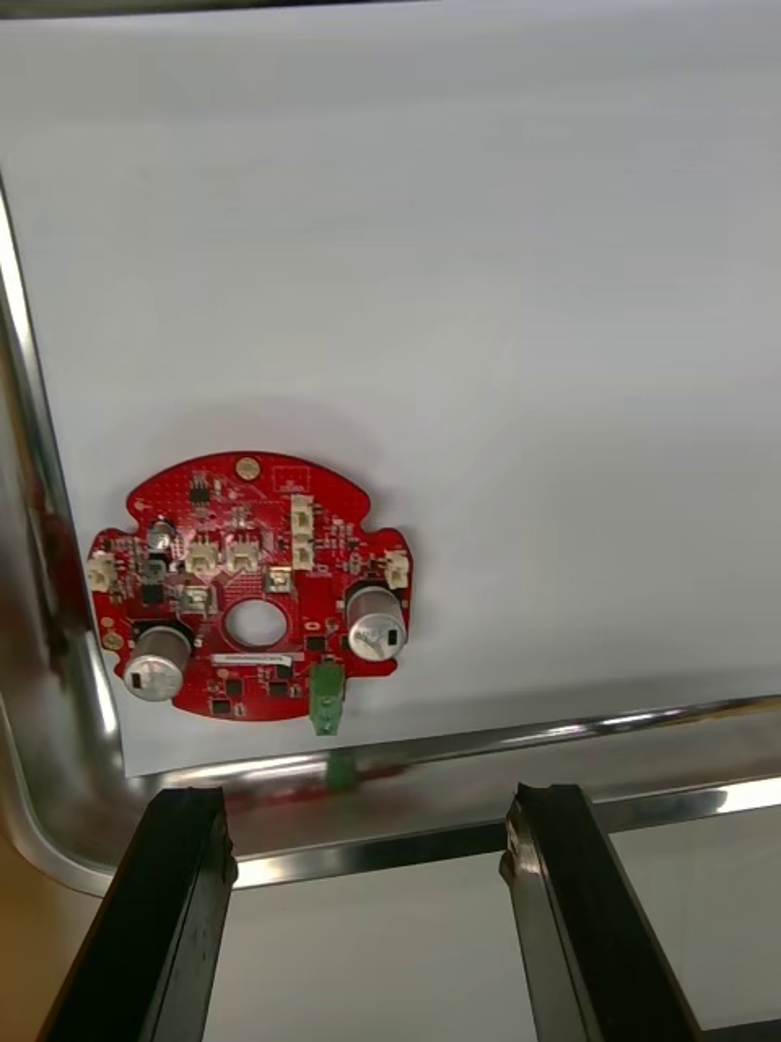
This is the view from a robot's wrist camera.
Would a 7 inches slot accommodate the round red circuit board widthwise? (yes/no)
Yes.

Compute the depth of the round red circuit board in camera coordinates.
7.2 inches.

Any idea how far the metal tray @ (488,834) is from the round red circuit board @ (246,586)?
4.0 inches.

